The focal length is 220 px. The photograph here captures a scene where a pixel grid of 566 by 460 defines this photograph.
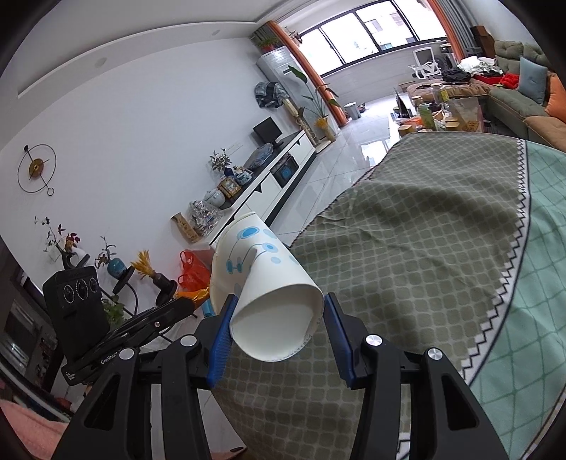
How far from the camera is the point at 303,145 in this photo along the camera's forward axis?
2.375 meters

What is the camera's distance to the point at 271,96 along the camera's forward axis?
2342mm

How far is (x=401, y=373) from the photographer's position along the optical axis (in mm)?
65

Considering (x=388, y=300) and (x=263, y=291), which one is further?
(x=388, y=300)

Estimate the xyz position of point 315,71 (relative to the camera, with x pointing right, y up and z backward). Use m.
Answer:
(0.539, 2.578, -2.472)

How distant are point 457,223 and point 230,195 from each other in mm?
1762

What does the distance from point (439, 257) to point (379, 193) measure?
9.6cm

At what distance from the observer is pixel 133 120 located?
4.146 ft

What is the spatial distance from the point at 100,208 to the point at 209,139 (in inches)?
46.41

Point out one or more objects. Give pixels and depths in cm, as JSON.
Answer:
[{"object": "white paper cup", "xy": [262, 280], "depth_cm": 10.5}, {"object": "patterned green-grey cloth", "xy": [407, 248], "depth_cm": 14.9}]

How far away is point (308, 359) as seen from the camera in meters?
0.137

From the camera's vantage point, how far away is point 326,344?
13.6 cm

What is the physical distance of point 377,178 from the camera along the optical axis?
0.772 ft

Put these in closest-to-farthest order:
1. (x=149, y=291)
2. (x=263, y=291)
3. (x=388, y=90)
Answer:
1. (x=263, y=291)
2. (x=149, y=291)
3. (x=388, y=90)

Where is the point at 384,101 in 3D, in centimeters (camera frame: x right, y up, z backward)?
(181.9, 246.1, -285.0)

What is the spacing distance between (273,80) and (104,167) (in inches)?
97.22

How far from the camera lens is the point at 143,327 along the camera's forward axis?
0.160 m

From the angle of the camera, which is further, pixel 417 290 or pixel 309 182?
pixel 309 182
